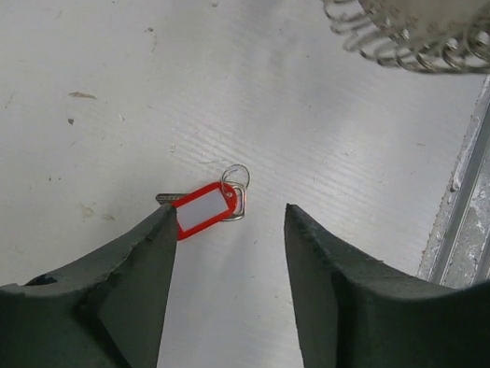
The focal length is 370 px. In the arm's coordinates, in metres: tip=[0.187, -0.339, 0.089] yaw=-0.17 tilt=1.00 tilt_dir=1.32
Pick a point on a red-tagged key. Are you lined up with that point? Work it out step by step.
Red-tagged key: at (206, 206)
Going straight down, the gripper lands at: (219, 211)
Error right in the picture ≈ -0.007 m
Error up in the picture ≈ 0.002 m
Picture right, in the arm's axes = (cos(yaw), sin(yaw)) = (cos(-0.17), sin(-0.17)) = (0.986, -0.169)
Picture up, in the arm's axes = (-sin(yaw), cos(yaw)) = (0.169, 0.986)
Move = error right × picture right + error up × picture up = -0.007 × (0.986, -0.169) + 0.002 × (0.169, 0.986) = (-0.007, 0.003) m
Target = tip + move = (0.187, -0.339) + (-0.007, 0.003) = (0.180, -0.336) m
Distance to move = √((-0.007)² + 0.003²) = 0.008 m
Lined up (within 0.02 m)? 0.008 < 0.02, so yes
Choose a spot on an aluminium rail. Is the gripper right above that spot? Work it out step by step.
Aluminium rail: at (483, 182)
Going straight down, the gripper lands at: (219, 211)
Error right in the picture ≈ 0.179 m
Error up in the picture ≈ 0.019 m
Picture right, in the arm's axes = (cos(yaw), sin(yaw)) = (cos(-0.17), sin(-0.17)) = (0.986, -0.169)
Picture up, in the arm's axes = (-sin(yaw), cos(yaw)) = (0.169, 0.986)
Move = error right × picture right + error up × picture up = 0.179 × (0.986, -0.169) + 0.019 × (0.169, 0.986) = (0.180, -0.012) m
Target = tip + move = (0.187, -0.339) + (0.180, -0.012) = (0.367, -0.351) m
Distance to move = √(0.180² + (-0.012)²) = 0.180 m
Lined up (within 0.02 m)? 0.180 ≥ 0.02, so no
